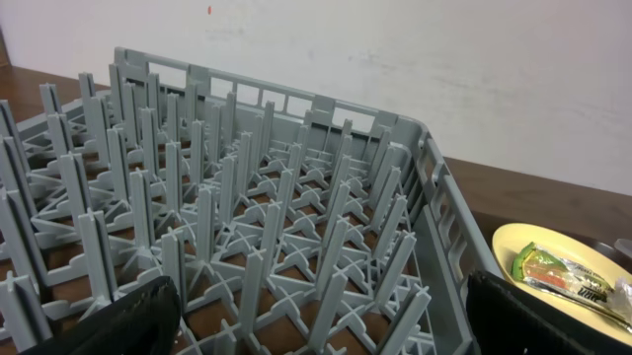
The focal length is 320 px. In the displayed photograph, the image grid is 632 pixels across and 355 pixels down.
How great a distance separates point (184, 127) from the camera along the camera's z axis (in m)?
0.472

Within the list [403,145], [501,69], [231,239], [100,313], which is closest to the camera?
[100,313]

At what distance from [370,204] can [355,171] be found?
0.074 m

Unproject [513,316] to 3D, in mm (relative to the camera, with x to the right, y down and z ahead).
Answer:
(45, 32, 74)

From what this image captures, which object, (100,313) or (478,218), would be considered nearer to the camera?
(100,313)

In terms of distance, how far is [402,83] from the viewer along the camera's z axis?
0.567 meters

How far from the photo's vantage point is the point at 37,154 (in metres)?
0.352

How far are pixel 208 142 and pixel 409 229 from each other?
0.270 metres

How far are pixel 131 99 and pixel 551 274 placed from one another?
1.748 feet

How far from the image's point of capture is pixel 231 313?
249mm

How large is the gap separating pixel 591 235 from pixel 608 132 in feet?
0.796

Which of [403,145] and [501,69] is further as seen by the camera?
[501,69]

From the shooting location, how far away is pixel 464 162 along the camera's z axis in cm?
62.6

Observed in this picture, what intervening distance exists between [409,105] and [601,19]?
0.320 metres

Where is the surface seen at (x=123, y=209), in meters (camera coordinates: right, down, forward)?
(-0.192, 0.031, 0.315)

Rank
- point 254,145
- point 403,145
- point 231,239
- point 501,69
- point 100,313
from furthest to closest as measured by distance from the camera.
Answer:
point 501,69, point 403,145, point 254,145, point 231,239, point 100,313

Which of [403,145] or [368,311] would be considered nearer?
[368,311]

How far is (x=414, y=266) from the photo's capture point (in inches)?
12.97

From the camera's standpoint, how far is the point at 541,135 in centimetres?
60.9

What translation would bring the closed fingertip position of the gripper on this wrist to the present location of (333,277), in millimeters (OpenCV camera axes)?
(10, 26, 96)

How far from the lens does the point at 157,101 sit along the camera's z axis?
1.466 ft

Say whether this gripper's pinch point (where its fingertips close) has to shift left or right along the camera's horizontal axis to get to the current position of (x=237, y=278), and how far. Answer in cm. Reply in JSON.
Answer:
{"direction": "left", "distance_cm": 6.5}

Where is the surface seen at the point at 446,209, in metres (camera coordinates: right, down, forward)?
(0.124, 0.031, 0.310)

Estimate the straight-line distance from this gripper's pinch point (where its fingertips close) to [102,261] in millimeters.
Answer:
183

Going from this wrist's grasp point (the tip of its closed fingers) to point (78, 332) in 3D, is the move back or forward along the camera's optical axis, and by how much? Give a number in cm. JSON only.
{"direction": "back", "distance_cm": 3.3}

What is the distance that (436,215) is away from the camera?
32.8 cm

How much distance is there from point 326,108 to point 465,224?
0.271 metres
